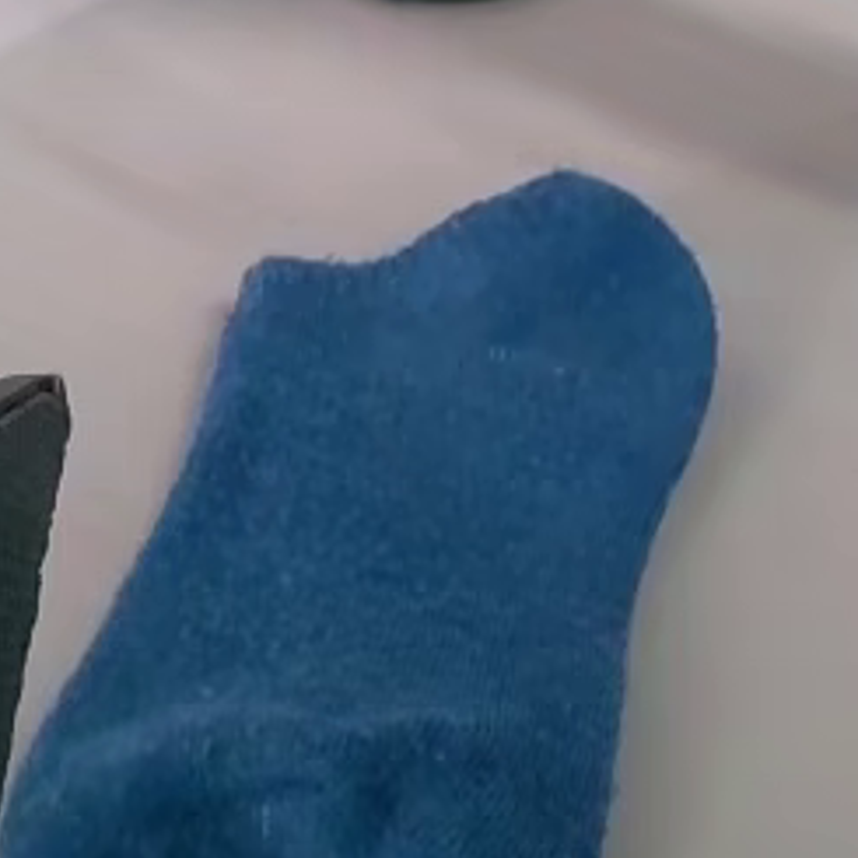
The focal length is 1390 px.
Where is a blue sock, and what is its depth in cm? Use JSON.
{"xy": [306, 821], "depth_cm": 16.8}
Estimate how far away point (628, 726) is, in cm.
20.1
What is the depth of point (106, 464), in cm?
24.1
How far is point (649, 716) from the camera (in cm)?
20.3
